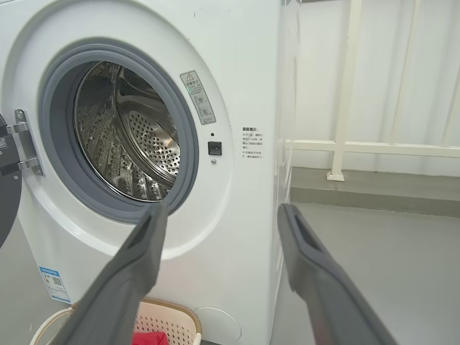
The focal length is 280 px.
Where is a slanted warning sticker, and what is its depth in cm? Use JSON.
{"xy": [189, 77], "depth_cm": 42.1}
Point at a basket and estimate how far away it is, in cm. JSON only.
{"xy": [164, 316], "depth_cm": 59.4}
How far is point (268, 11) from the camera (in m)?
0.34
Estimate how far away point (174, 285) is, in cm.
58.2
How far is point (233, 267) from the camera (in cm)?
51.3
